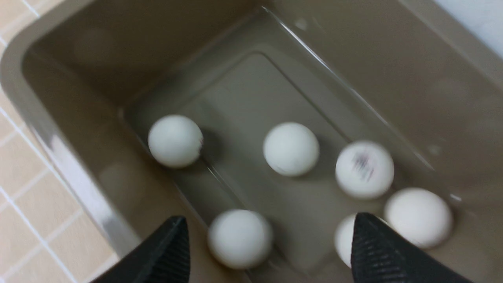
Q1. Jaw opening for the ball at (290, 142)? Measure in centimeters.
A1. 4.1 centimetres

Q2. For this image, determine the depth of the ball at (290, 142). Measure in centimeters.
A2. 24.7 centimetres

